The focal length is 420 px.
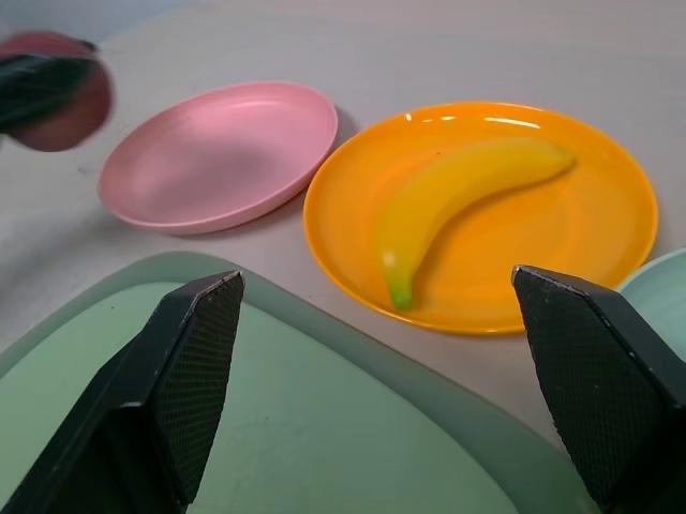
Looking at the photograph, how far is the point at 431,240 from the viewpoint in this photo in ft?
0.788

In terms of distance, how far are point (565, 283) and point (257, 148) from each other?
317 millimetres

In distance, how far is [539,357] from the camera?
8.9 cm

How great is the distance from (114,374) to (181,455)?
17 millimetres

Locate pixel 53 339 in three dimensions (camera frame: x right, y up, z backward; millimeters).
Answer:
(-173, -51, -254)

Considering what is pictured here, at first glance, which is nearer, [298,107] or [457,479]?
[457,479]

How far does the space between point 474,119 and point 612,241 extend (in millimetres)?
138

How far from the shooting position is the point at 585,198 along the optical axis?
0.801 feet

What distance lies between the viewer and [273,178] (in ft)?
1.055

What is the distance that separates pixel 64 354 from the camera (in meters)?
0.245

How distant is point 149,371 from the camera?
2.36 inches

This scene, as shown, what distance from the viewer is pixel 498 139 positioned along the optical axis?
28.3cm

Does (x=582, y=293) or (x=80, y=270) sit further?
(x=80, y=270)

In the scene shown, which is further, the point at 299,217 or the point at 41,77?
the point at 299,217

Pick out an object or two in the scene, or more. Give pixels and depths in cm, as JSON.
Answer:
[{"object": "pink plate", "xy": [220, 156], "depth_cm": 36.5}]

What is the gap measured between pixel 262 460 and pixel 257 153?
249 mm

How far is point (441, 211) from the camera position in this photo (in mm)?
250

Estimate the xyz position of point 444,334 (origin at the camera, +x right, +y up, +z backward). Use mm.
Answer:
(53, -39, -212)
